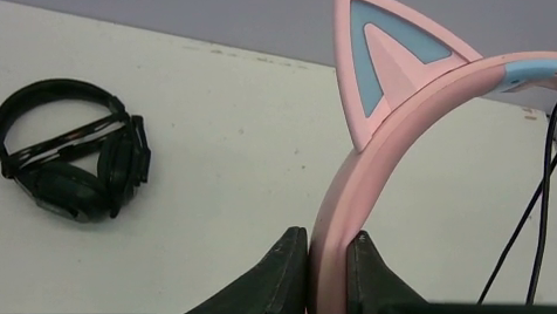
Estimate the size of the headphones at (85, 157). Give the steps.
Real span ~ 19.7 cm
Endpoints: (11, 96), (132, 196)
Apparent span = sqrt((132 - 11)**2 + (196 - 96)**2) = 157 px
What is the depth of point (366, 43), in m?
0.14
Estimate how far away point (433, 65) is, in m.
0.15
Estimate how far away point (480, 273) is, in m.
0.74
